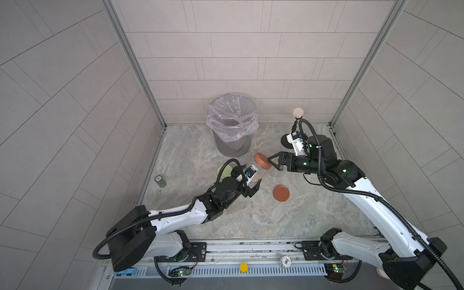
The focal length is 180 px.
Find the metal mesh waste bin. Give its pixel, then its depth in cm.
(222, 147), 107.3 cm
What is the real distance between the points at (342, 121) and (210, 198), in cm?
101.6
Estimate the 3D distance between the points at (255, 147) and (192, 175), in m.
0.41
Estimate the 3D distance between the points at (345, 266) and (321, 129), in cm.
76.7
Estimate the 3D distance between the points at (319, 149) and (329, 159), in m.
0.05
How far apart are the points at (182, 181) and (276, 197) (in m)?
0.50
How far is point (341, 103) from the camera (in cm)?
112.8
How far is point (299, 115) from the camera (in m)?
0.85
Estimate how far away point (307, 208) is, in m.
0.87
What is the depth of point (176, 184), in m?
0.94
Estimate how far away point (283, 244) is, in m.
0.77
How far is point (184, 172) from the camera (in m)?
0.99
